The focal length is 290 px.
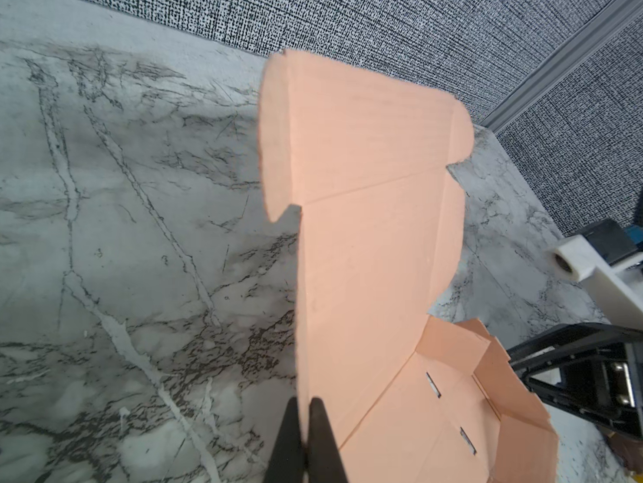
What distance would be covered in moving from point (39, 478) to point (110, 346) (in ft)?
0.168

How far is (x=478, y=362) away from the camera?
0.227 m

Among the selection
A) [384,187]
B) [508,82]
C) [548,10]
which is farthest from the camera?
[508,82]

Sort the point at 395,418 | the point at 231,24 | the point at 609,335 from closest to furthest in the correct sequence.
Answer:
1. the point at 395,418
2. the point at 609,335
3. the point at 231,24

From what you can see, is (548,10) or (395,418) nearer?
(395,418)

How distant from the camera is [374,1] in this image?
1.286 feet

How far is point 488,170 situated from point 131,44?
0.556 metres

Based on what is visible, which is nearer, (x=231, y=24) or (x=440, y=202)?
(x=440, y=202)

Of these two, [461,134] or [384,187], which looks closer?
[384,187]

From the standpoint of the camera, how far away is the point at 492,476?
22.4cm

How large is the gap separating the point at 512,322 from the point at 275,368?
0.303m

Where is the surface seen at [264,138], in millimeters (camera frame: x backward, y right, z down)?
(-68, -14, -23)

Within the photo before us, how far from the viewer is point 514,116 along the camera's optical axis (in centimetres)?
70.7

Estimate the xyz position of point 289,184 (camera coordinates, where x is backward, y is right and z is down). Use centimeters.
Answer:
(-7.3, -0.8, -1.3)

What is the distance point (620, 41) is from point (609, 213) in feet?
0.968

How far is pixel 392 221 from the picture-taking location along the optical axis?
0.137 metres

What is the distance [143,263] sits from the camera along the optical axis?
167 millimetres

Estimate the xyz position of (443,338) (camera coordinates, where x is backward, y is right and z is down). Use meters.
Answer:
(-0.228, 0.091, 0.069)

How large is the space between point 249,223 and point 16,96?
16.5cm

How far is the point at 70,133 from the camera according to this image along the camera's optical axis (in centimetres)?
18.0

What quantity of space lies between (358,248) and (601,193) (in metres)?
0.724

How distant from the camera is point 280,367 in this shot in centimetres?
18.3

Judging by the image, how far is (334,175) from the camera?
89 mm
